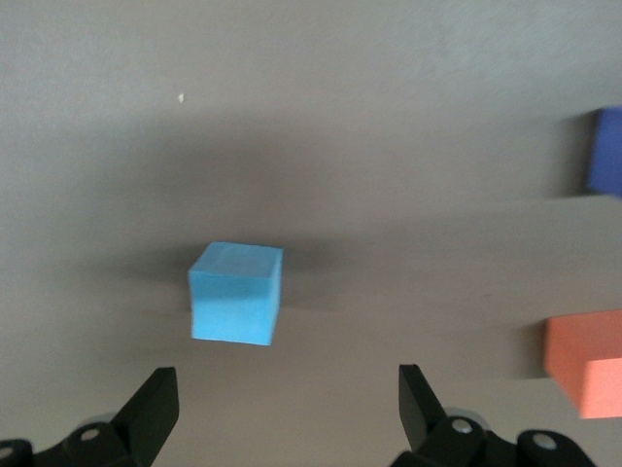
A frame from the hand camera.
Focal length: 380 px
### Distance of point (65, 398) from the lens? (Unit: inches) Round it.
16 in, roughly.

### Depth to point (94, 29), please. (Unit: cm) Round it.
Estimated at 27 cm.

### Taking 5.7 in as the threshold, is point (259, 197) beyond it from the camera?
yes

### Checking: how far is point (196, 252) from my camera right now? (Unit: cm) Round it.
About 33 cm.

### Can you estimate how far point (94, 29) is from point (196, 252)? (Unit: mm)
About 181 mm apart.

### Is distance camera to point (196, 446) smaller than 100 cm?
yes

